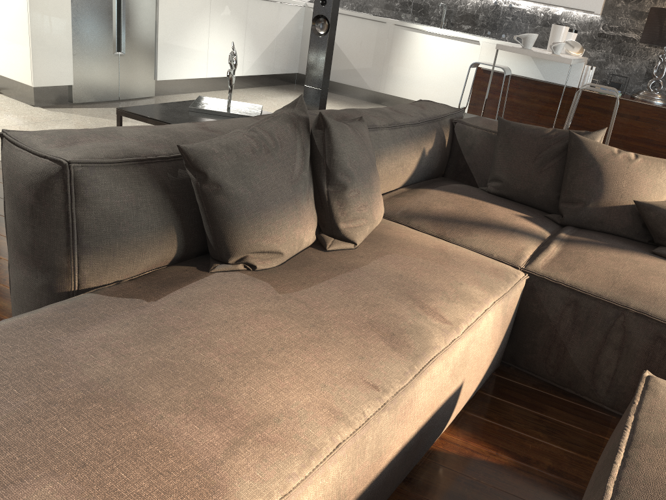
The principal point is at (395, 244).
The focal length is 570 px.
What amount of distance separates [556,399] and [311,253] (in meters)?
0.97

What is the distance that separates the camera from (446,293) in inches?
61.7

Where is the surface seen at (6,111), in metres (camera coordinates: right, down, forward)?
(-2.65, -0.91, 3.89)

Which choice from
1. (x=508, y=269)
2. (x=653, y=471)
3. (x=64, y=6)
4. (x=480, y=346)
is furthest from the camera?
(x=64, y=6)

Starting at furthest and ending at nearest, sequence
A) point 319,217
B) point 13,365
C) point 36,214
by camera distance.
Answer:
point 319,217 → point 36,214 → point 13,365

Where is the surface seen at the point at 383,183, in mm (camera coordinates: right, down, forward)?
(-50, -241, 2282)

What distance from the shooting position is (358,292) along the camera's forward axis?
1432mm

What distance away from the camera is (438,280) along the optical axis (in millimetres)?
1620

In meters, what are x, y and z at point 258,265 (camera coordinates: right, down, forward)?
(-0.35, 0.05, 1.44)

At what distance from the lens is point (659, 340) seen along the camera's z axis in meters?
1.72

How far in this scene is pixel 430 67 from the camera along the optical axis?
6.75 meters

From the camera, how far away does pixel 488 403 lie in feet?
5.99

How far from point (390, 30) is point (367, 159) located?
18.1 feet

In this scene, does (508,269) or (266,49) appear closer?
(508,269)

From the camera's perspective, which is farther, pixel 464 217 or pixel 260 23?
pixel 260 23

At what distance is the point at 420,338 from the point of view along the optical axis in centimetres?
133

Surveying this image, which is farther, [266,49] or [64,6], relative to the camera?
[266,49]

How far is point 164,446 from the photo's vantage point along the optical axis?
2.89 ft

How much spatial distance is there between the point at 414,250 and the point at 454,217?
0.41 m

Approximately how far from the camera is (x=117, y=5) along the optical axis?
4536 millimetres

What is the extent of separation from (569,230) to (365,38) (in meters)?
5.40

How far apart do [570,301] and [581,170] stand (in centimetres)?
69

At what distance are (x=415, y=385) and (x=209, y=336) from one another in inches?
17.4
